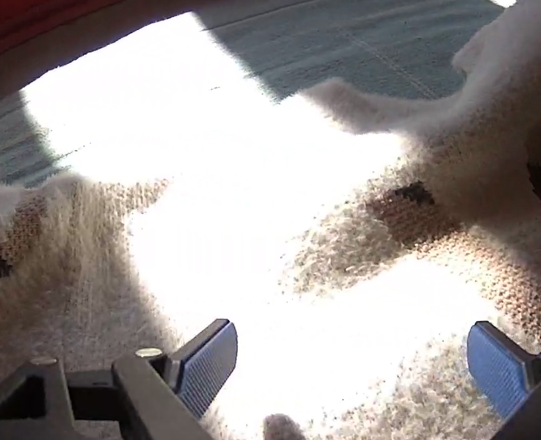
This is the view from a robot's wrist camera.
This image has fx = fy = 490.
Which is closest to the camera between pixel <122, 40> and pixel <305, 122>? Pixel <305, 122>
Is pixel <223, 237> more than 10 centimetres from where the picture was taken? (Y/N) Y
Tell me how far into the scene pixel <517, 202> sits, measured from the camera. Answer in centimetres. ~19.9 centimetres
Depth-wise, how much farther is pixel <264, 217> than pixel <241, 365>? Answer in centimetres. ~4.7 centimetres
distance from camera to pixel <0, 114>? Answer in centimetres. ~38.7 centimetres
